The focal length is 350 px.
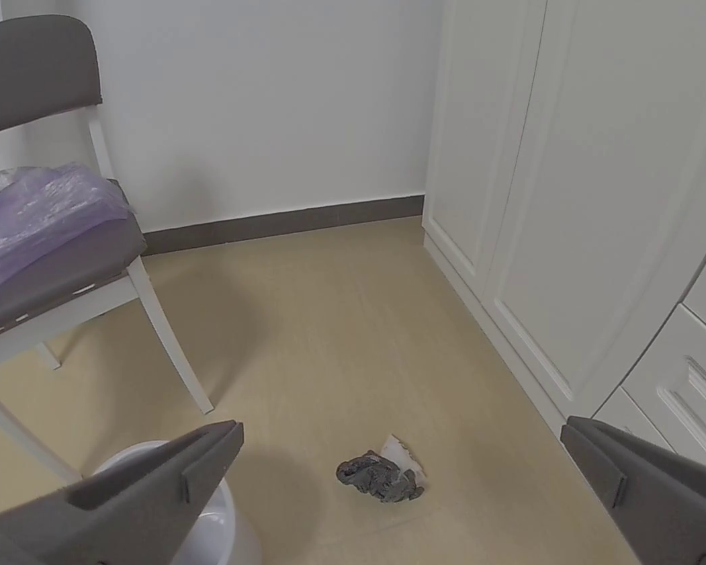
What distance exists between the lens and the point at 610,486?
6.6 cm

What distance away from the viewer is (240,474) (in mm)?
636

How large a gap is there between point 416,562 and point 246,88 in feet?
3.976

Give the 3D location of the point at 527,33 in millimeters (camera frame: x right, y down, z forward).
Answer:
(309, -453, 487)

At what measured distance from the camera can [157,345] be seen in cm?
88.2

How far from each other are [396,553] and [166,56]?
1.286 meters

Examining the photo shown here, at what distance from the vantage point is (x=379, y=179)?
4.073ft

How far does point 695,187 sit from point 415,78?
3.127 feet

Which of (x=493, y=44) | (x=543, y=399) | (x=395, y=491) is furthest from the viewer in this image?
(x=543, y=399)

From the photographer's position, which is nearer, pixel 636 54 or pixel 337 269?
pixel 636 54

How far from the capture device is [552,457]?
622mm

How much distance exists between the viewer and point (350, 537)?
546 mm

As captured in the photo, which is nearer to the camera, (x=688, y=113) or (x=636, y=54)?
(x=688, y=113)

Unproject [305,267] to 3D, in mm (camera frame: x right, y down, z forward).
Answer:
(-156, -49, 1139)

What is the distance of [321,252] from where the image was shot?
3.940 feet

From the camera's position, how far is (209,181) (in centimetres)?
108.8

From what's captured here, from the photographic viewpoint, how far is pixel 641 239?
381 millimetres

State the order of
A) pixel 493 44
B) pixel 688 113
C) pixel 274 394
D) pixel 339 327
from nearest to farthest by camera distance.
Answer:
pixel 688 113, pixel 493 44, pixel 274 394, pixel 339 327

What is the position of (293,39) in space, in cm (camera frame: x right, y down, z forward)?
(-19.2, -69.5, 87.2)

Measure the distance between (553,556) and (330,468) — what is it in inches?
17.72

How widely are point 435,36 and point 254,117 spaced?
25.04 inches

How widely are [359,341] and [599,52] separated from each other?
0.798m

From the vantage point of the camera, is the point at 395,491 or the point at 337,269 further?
the point at 337,269
